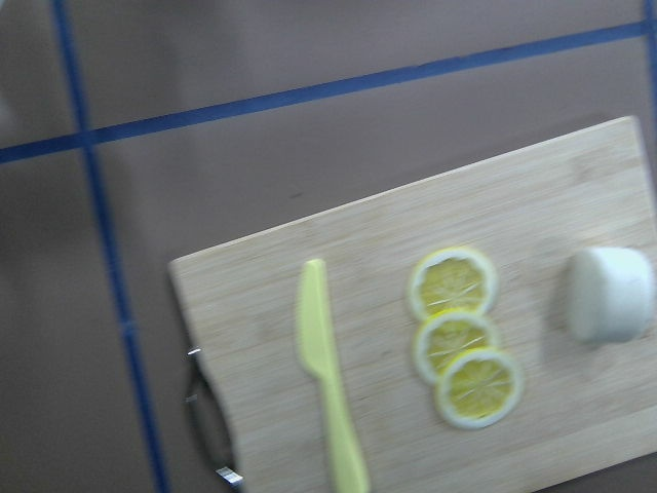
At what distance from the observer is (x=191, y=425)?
345 mm

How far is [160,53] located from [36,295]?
18.9cm

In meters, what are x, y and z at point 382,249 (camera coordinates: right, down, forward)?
(0.037, 0.000, 0.327)

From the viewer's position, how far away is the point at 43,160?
328 mm

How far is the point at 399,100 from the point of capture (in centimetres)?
33.4

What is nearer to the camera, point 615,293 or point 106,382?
point 615,293

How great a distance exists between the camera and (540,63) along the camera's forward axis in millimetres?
336

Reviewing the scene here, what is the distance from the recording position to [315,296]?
32.6 centimetres

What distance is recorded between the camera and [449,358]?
0.331 m

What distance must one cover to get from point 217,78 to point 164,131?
0.052m

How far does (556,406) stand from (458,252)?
0.132 m

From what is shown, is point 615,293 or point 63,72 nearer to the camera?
point 615,293

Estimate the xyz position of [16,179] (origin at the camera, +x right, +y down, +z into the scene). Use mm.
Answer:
(-215, -48, 329)

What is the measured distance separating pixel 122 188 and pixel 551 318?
313mm

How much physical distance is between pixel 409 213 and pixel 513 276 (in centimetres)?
8.6

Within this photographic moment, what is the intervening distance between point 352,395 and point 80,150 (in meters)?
0.253

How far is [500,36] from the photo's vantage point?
333mm

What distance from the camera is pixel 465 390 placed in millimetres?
332

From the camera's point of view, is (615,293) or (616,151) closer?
(615,293)

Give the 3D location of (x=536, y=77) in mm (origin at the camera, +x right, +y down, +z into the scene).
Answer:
(146, -121, 337)

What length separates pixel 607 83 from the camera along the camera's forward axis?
0.339m
